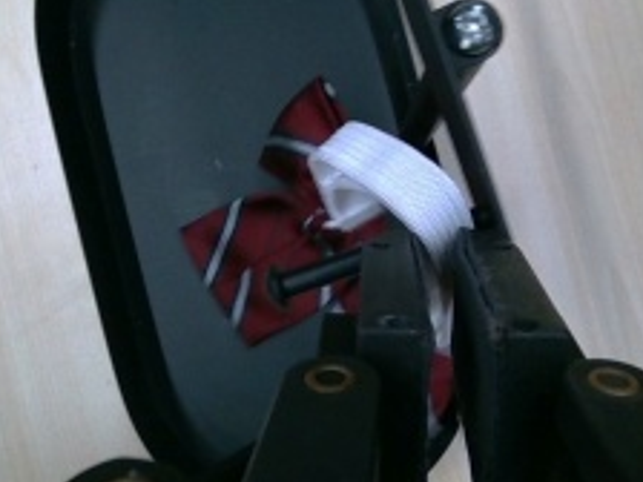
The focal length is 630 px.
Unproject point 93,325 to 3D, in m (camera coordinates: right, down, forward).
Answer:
(-0.105, 0.039, 0.299)

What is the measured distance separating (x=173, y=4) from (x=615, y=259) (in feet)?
0.793

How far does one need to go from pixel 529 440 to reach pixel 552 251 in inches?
9.20

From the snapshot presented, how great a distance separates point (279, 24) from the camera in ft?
0.960

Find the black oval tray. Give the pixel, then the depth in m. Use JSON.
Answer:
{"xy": [96, 104], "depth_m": 0.297}

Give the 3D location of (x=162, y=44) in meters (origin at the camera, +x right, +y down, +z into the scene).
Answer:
(-0.073, -0.092, 0.295)

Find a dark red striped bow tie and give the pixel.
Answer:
[259,251]

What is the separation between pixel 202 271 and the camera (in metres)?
0.291

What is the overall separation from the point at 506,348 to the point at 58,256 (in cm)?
26.9

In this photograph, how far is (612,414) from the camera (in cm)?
6.2

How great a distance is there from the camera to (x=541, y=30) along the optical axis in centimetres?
29.2

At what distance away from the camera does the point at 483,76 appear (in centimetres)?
29.2

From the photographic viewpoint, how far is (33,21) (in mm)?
301

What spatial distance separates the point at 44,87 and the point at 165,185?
7.3cm

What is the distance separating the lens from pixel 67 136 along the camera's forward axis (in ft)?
0.980

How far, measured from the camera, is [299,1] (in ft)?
0.959
